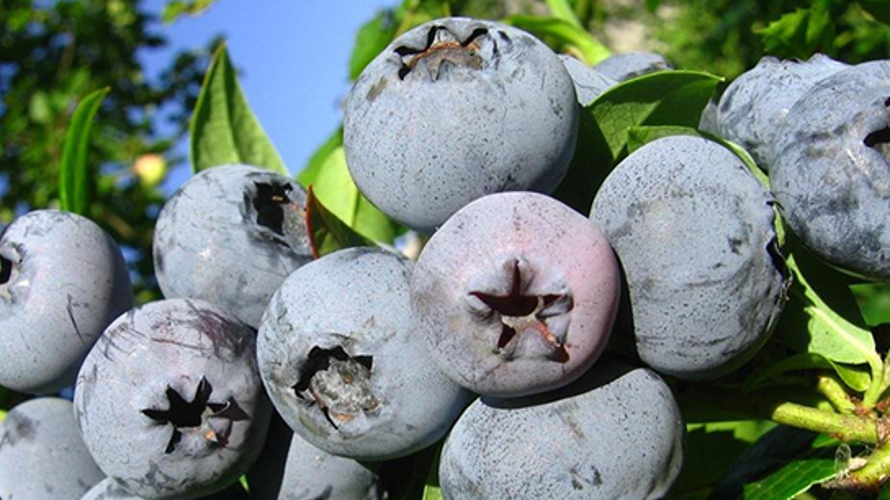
**Question:** does the blueberry cluster at (413,325) exceed 20 cm in distance from the camera
(yes/no)
**Answer:** No

**Question:** So how far away from us is the spot at (25,309) in this picture? Reply in plain English.
**Answer:** In camera coordinates, the spot at (25,309) has a depth of 12.5 cm.

**Question:** how far apart the blueberry cluster at (413,325) and the green leaf at (627,115)
Reply in plain English.
**Answer:** The actual distance between the blueberry cluster at (413,325) and the green leaf at (627,115) is close to 2.4 cm.

**Question:** Is the blueberry at (561,464) nearer than 5 cm to the camera or not? (yes/no)
**Answer:** No

**Question:** What's the distance from my viewpoint to the spot at (529,157)? Reply in plain English.
**Answer:** From the lens, the spot at (529,157) is about 10.7 cm away.

